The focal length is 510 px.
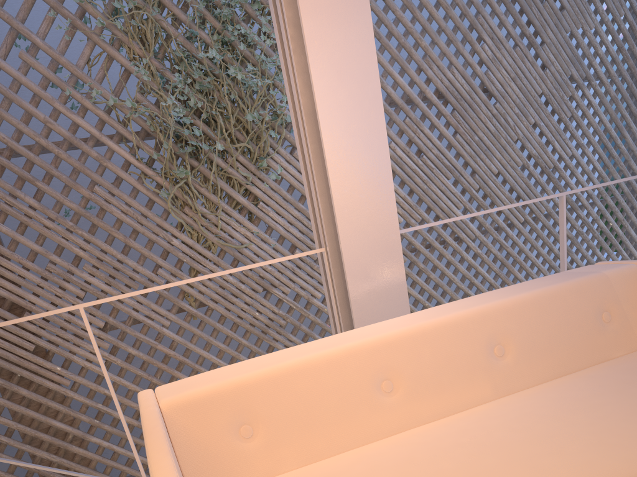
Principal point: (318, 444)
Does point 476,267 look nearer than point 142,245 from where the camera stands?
Yes

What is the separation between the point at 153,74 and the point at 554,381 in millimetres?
2313

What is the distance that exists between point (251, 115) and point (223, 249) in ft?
2.01

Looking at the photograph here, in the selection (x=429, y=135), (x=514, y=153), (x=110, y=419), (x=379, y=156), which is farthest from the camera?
(x=110, y=419)

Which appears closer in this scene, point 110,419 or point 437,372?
point 437,372

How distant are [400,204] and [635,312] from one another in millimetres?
2243

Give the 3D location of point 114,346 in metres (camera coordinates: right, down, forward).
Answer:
(-0.99, -0.47, 2.49)

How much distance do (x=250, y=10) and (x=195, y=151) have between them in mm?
663

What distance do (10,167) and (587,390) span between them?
234 centimetres

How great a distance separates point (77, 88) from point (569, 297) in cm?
233

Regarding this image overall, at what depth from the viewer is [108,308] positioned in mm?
3706

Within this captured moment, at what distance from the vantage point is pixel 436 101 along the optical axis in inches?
112

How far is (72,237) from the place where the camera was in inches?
88.0

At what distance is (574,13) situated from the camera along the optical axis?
309 centimetres

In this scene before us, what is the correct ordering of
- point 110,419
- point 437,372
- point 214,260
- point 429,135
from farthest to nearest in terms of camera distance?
1. point 110,419
2. point 429,135
3. point 214,260
4. point 437,372

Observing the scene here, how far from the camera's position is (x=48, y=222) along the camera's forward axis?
2.18m

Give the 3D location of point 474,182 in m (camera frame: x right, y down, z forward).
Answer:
(0.94, -1.58, 3.09)

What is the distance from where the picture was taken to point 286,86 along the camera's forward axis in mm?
1135

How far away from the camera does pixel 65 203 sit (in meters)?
2.19

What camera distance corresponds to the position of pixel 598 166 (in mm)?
3501

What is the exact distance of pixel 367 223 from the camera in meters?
1.14

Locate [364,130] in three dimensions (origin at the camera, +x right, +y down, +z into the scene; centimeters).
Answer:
(10, -66, 108)

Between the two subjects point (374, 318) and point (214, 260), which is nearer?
point (374, 318)
